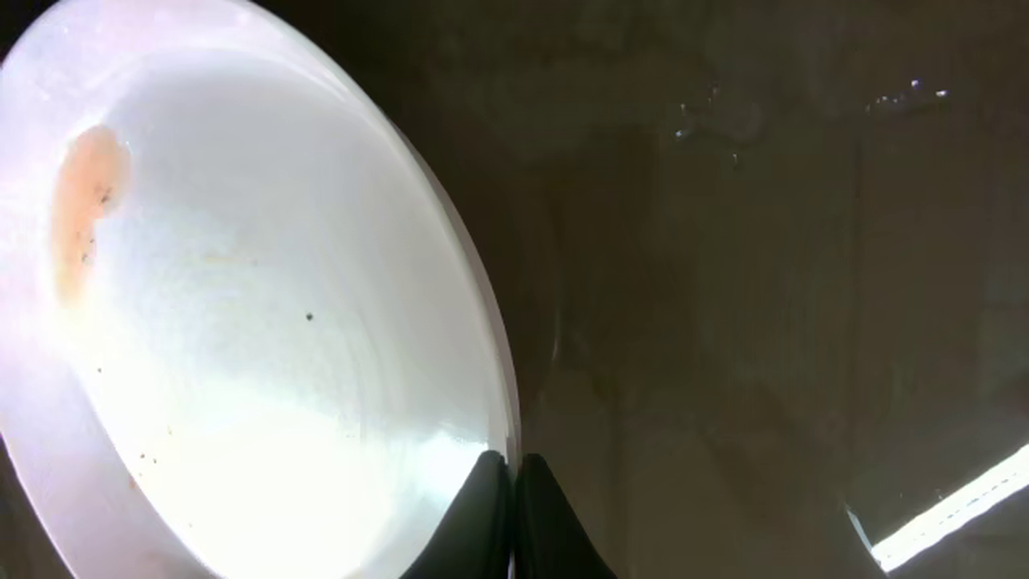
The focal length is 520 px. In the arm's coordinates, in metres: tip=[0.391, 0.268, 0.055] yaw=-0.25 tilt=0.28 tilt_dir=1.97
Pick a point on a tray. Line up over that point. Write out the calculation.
Tray: pixel (306, 322)
Where the gripper would land: (544, 366)
Error right in the image ≈ -0.066 m
Error up in the image ≈ 0.013 m
Image right, in the arm's axes = (cos(yaw), sin(yaw)) = (cos(-0.25), sin(-0.25)) = (0.969, -0.247)
Image up, in the arm's axes = (-sin(yaw), cos(yaw)) = (0.247, 0.969)
Move = error right × image right + error up × image up = -0.066 × (0.969, -0.247) + 0.013 × (0.247, 0.969) = (-0.061, 0.029) m
New position = tip + move = (0.391, 0.268) + (-0.061, 0.029) = (0.330, 0.297) m
Length of the move = √((-0.061)² + 0.029²) = 0.068 m
Already lined up (within 0.02 m)? 0.068 ≥ 0.02, so no
